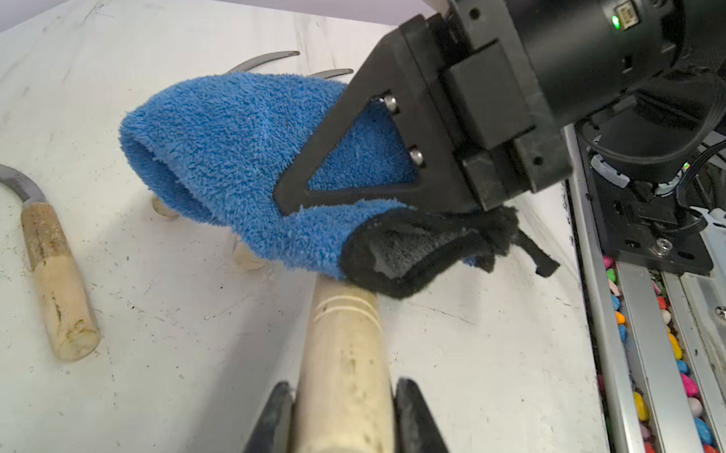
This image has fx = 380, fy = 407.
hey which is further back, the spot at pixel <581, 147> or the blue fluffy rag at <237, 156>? the spot at pixel <581, 147>
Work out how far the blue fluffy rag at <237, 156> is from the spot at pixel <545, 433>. 8.2 inches
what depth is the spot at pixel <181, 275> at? 10.5 inches
